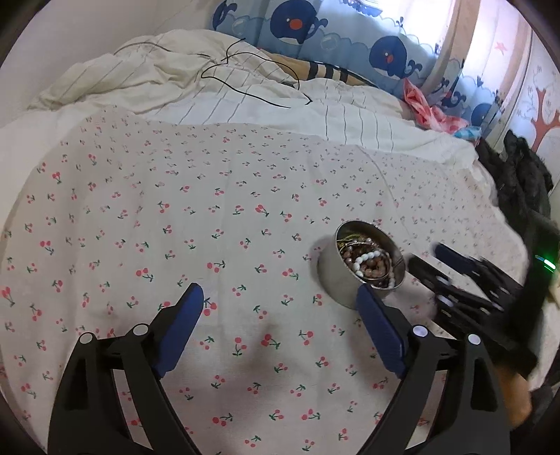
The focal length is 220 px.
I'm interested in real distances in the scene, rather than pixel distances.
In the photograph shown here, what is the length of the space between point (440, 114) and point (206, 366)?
1360 mm

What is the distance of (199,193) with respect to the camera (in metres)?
0.262

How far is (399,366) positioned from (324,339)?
0.140 meters

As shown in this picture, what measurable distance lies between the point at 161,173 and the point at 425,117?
97.1 centimetres

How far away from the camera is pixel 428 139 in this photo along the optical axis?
59.0cm

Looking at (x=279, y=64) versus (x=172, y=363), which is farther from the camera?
(x=279, y=64)

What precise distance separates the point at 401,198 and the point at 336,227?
18.9 cm

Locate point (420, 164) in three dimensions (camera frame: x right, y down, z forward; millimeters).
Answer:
(400, -180, 494)

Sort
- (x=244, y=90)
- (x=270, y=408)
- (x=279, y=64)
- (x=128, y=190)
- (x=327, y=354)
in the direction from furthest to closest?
(x=279, y=64), (x=244, y=90), (x=128, y=190), (x=327, y=354), (x=270, y=408)

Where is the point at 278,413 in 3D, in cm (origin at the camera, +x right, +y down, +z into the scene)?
(0.0, 16.3, 13.7)

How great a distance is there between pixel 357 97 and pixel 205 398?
0.916 m

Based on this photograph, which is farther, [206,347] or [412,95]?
[412,95]

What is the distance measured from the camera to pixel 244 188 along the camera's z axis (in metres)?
0.288

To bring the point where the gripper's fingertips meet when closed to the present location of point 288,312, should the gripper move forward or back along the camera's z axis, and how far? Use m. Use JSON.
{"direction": "forward", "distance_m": 0.070}

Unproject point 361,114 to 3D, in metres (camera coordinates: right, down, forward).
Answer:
(0.246, -0.338, 0.545)

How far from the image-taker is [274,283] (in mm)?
218

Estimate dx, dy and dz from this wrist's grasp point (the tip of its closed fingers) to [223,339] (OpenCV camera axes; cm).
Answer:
(-4.9, 6.6, 4.3)

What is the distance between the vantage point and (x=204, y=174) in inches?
11.39

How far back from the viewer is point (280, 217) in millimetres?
276

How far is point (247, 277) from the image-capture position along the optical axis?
21.5cm

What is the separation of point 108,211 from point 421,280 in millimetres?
353

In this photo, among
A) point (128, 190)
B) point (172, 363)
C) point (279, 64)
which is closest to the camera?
point (172, 363)

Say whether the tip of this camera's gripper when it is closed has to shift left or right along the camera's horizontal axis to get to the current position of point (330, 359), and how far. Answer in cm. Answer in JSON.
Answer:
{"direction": "right", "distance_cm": 5.1}

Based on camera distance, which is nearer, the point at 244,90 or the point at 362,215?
the point at 362,215

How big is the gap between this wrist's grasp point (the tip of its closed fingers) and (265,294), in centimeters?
8.4

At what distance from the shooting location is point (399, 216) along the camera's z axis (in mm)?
339

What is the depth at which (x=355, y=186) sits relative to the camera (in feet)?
1.211
